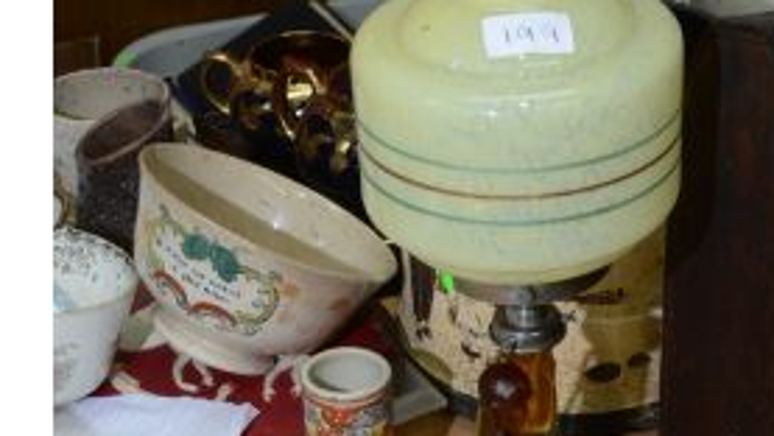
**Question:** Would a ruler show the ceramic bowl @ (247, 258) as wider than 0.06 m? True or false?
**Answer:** true

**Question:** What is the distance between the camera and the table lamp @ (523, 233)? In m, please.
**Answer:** Approximately 1.10 m.

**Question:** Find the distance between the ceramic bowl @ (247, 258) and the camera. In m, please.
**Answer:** Looks like 1.36 m.

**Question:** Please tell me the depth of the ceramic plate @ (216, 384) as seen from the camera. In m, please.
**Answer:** It's roughly 1.43 m from the lens.

